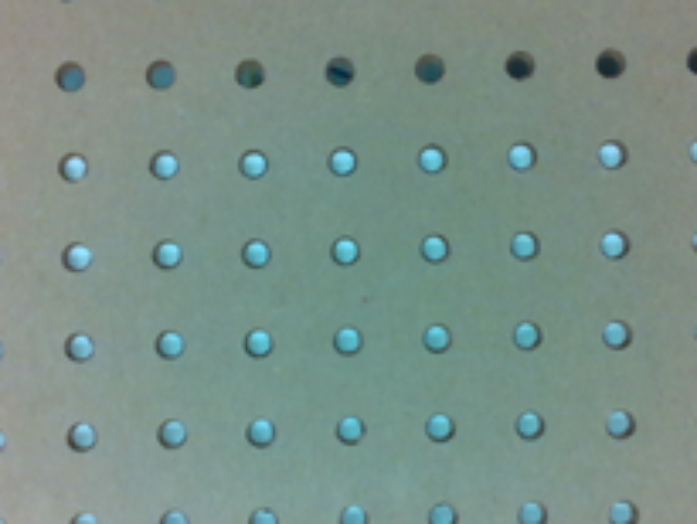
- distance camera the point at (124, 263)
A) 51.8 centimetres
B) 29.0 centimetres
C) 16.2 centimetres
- B
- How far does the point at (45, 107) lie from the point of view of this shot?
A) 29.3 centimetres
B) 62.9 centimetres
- A
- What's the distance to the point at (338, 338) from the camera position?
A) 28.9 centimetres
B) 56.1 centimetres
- A
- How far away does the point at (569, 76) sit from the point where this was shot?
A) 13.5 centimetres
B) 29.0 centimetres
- B
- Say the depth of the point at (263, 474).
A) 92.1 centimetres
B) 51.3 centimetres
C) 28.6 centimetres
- C
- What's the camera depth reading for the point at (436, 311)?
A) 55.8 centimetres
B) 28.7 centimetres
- B
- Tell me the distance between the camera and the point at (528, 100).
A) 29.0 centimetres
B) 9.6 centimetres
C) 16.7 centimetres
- A
